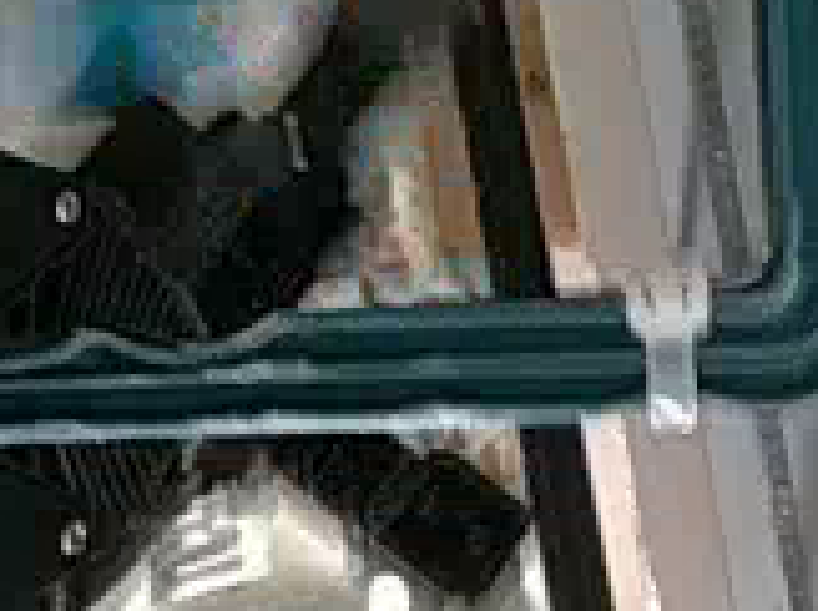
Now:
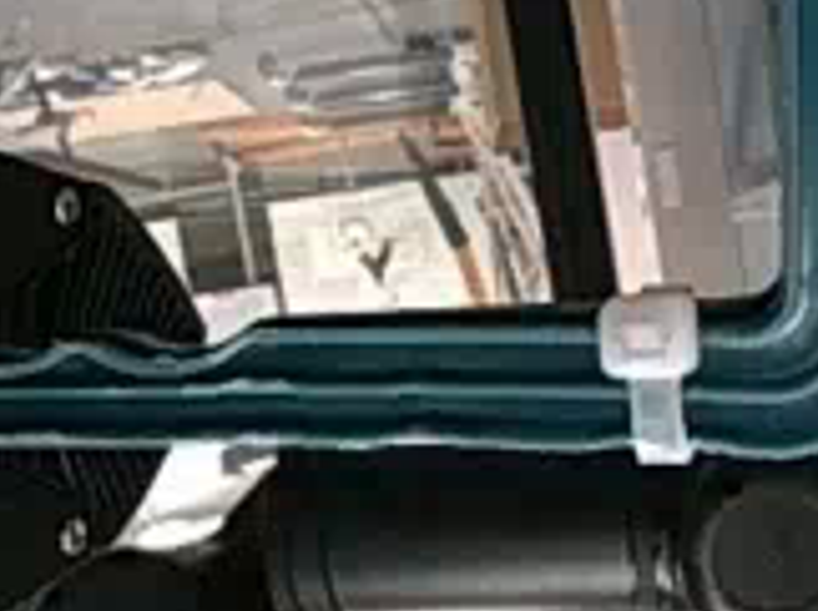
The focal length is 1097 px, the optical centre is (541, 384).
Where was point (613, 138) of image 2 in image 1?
[567, 256]
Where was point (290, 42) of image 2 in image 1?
hidden
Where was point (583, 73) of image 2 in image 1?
[539, 199]
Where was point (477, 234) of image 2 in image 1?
hidden
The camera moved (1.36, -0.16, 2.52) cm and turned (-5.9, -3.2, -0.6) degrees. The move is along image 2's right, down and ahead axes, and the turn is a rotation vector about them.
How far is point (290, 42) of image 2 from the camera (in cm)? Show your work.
In image 1: hidden, so can't triangulate
Estimated depth ≈ 73.8 cm
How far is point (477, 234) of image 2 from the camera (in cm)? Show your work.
In image 1: hidden, so can't triangulate
Estimated depth ≈ 72.0 cm
